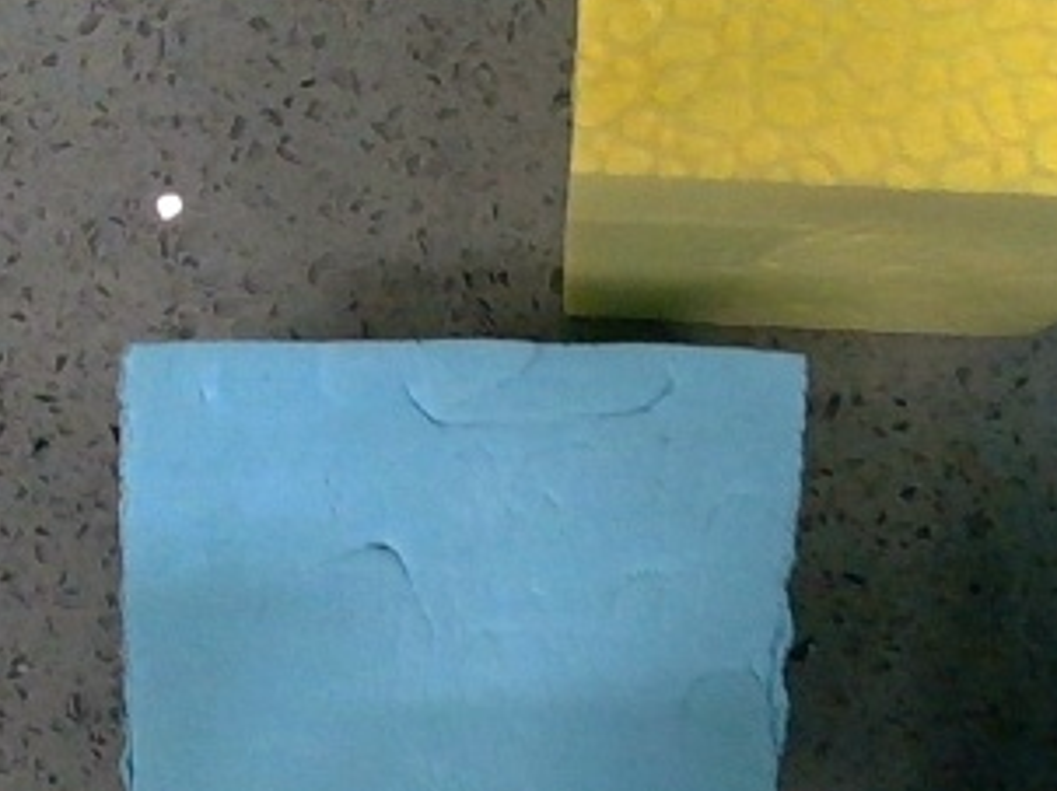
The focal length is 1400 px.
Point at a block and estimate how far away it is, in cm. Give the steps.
Location: (460, 614)
Endpoints: (127, 679), (782, 694)
Apparent span = √((782 − 127)² + (694 − 679)²) = 655 px
True span ≈ 5.4 cm
Depth = focal length × true span / apparent span = 1400 × 5.4 / 655 = 11.5 cm
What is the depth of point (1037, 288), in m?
0.139
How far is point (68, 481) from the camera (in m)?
0.176
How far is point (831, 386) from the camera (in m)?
0.168
